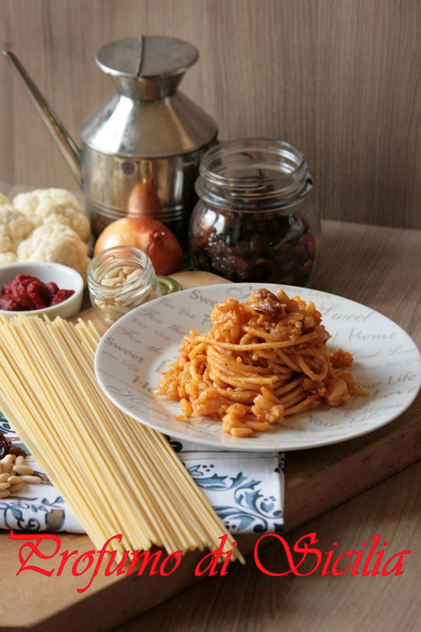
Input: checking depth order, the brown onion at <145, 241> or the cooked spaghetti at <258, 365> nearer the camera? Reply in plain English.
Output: It's the cooked spaghetti.
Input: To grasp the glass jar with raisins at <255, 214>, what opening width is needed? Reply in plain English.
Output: I'd put it at 9.4cm.
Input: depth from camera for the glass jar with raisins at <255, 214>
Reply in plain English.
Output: It's 80.2cm away.
